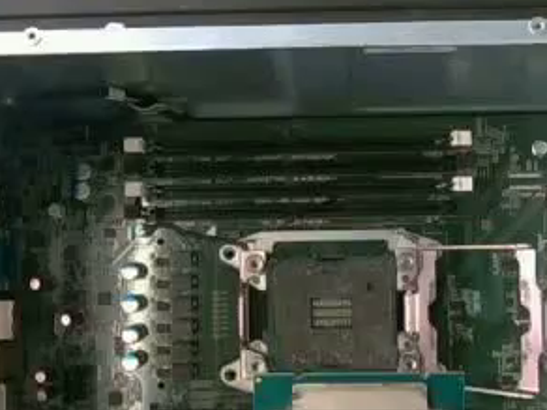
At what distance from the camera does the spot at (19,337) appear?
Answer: The spot at (19,337) sits about 13.4 in away.
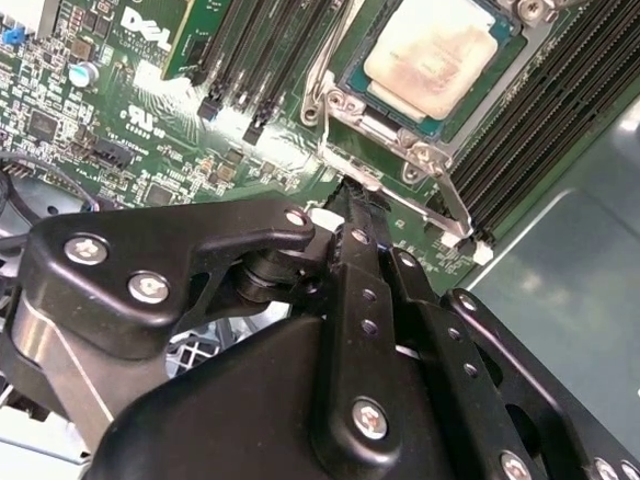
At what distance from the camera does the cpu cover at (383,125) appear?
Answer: The cpu cover at (383,125) sits about 7.4 in away.
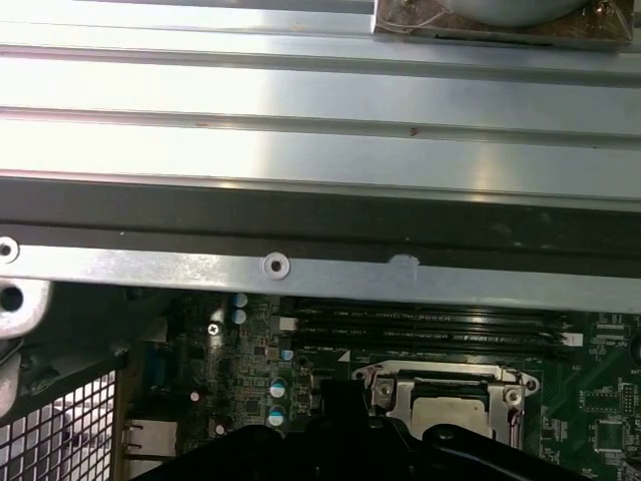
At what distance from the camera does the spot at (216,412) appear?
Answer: The spot at (216,412) sits about 8.5 in away.
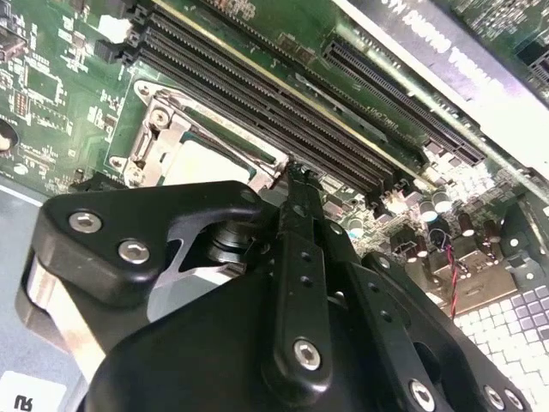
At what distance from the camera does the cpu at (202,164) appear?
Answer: The cpu at (202,164) sits about 7.1 in away.
